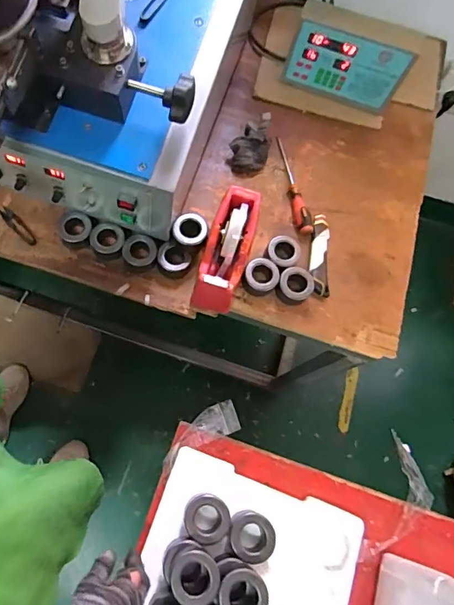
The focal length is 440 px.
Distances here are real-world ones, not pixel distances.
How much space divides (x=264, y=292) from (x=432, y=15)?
0.77 metres

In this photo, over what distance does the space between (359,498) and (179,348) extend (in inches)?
30.43

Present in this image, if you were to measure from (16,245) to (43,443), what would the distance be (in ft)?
2.42

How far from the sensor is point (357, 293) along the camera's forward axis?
0.83 metres

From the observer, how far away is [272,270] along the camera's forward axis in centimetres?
77.7

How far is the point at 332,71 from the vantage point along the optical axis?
897mm

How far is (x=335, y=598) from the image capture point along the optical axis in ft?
1.99

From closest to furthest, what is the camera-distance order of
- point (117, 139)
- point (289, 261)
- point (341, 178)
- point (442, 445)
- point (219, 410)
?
point (117, 139) < point (219, 410) < point (289, 261) < point (341, 178) < point (442, 445)

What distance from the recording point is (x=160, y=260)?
754mm

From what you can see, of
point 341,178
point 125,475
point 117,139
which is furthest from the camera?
point 125,475

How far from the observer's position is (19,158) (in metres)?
0.66

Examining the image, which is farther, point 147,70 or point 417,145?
point 417,145

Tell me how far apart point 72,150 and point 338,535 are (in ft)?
2.24

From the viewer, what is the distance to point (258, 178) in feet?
2.87

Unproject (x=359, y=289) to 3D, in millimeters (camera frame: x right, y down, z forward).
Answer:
(237, -24, 832)

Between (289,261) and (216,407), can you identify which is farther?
(289,261)

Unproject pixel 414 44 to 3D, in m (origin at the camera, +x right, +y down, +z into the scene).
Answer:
(0.336, -0.473, 0.839)

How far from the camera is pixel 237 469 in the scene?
0.67 m

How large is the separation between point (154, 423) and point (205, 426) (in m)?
0.67

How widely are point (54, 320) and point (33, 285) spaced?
13.9 cm

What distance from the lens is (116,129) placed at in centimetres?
63.4

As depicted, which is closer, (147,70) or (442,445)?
(147,70)

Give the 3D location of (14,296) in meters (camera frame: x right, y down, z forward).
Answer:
(-0.680, -0.021, 1.316)
